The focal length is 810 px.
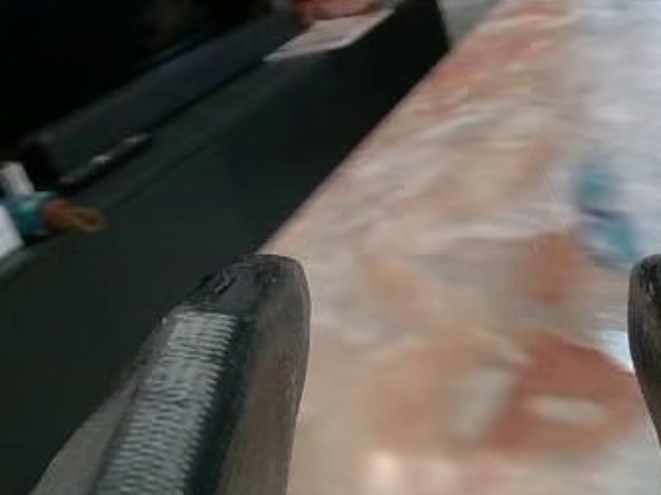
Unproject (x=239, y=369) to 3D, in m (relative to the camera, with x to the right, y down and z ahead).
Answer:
(-0.008, 0.010, 0.070)

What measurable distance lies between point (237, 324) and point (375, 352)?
237 millimetres

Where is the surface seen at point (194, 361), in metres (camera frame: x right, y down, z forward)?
(-0.011, 0.010, 0.070)

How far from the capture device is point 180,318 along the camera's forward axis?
77 millimetres

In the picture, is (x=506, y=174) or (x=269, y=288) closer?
(x=269, y=288)

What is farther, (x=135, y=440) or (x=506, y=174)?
(x=506, y=174)

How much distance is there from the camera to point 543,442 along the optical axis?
0.231m

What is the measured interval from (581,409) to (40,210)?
37.42 inches

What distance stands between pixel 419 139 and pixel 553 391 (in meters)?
0.287

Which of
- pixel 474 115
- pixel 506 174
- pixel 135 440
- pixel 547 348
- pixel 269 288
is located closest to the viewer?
pixel 135 440

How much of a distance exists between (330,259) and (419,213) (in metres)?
0.054

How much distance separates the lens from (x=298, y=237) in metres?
0.432

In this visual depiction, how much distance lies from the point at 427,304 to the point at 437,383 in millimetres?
56

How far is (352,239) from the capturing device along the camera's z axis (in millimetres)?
408

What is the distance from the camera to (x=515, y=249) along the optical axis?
34.3cm

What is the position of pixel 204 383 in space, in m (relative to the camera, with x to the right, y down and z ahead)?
(-0.010, 0.011, 0.067)

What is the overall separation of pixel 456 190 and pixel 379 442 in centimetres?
19.5

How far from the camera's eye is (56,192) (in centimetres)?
123.6

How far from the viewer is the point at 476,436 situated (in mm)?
245

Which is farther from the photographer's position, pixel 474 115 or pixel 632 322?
pixel 474 115

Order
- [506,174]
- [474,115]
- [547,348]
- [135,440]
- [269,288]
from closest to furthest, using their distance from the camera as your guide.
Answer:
[135,440] → [269,288] → [547,348] → [506,174] → [474,115]

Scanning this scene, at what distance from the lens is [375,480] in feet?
0.806

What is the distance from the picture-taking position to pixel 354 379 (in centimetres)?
29.7
